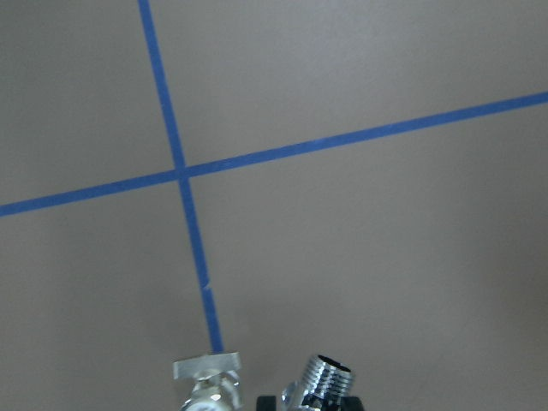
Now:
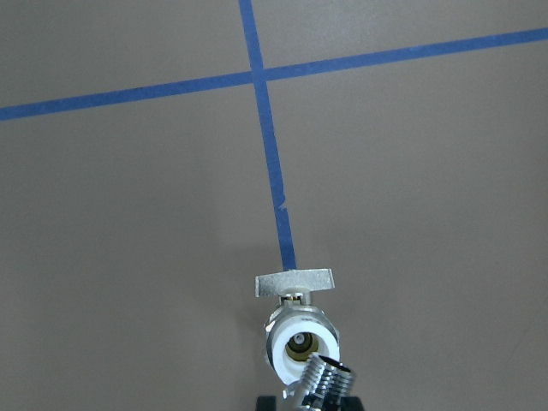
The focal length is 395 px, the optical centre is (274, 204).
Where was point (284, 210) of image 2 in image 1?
[209, 290]
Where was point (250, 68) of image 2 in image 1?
[173, 167]
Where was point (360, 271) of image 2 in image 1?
[276, 340]
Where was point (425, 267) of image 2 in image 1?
[332, 333]
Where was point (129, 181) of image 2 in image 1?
[76, 272]
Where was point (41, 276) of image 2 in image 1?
[8, 356]
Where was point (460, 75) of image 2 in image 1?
[359, 162]
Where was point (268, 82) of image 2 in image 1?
[190, 178]
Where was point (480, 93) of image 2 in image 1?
[378, 177]
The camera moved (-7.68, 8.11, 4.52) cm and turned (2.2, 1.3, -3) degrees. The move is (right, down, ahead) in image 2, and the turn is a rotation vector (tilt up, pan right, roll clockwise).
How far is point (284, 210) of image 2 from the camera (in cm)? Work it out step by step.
Match in image 1: (209, 290)
Lens distortion: small
Corrected for the turn = (209, 290) rotated by (-2.2, -1.3, 3) degrees = (194, 303)
Shift in y = 303 - 210 = 93 px
Pixels from centre = 303 - 204 = 99 px
Depth = (focal length * move down - pixels from centre * move ahead) / shift = (395 * 8.11 - 99 * 4.52) / 93 = (3203.45 - 447.48) / 93 = 2755.97 / 93 = 29.6 cm
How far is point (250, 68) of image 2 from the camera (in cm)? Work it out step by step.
Match in image 1: (173, 167)
Lens distortion: small
Corrected for the turn = (173, 167) rotated by (-2.2, -1.3, 3) degrees = (165, 177)
Shift in y = 177 - 68 = 109 px
Pixels from centre = 177 - 204 = -27 px
Depth = (focal length * move down - pixels from centre * move ahead) / shift = (395 * 8.11 - (-27) * 4.52) / 109 = (3203.45 - (-122.04)) / 109 = 3325.49 / 109 = 30.5 cm
